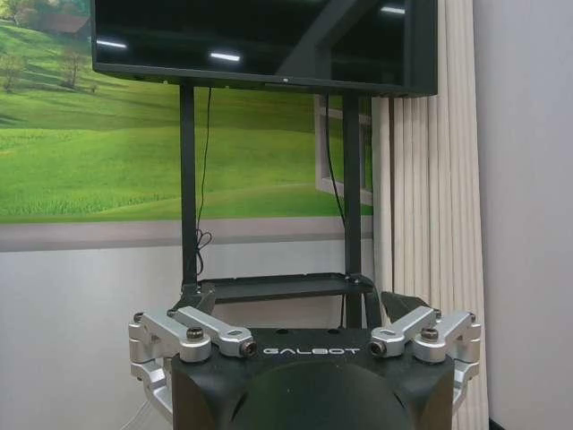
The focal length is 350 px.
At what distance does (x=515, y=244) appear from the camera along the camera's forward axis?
1105 mm

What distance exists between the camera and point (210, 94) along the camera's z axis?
1.145 metres

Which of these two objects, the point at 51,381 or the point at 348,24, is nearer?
the point at 348,24

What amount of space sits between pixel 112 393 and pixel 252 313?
0.512m

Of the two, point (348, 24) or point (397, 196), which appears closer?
point (348, 24)

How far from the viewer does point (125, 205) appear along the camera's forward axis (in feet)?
3.654

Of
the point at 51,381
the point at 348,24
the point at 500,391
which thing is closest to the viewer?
the point at 348,24

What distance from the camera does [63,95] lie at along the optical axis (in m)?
1.071

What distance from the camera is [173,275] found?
1148mm

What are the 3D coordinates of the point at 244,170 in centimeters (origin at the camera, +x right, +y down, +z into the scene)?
(-12.7, -16.0, 118.7)

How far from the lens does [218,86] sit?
38.39 inches

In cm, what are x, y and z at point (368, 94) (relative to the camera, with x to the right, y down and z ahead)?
(26.3, -37.9, 106.8)

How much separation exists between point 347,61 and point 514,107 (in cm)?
55.8

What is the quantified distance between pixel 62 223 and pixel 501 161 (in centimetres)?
141.9

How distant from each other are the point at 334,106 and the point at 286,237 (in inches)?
19.63

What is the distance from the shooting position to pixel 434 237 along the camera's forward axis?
1.169 metres

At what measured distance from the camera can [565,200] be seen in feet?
3.117

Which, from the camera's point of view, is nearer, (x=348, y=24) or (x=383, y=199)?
(x=348, y=24)

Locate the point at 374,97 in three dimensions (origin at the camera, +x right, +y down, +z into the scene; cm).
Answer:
(31.3, -41.1, 118.5)

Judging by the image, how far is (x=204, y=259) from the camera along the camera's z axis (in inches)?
46.07

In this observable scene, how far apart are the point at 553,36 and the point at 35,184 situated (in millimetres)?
1562

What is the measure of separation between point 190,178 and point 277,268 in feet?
1.423

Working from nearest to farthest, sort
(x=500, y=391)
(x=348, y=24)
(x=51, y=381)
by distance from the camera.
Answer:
(x=348, y=24), (x=51, y=381), (x=500, y=391)
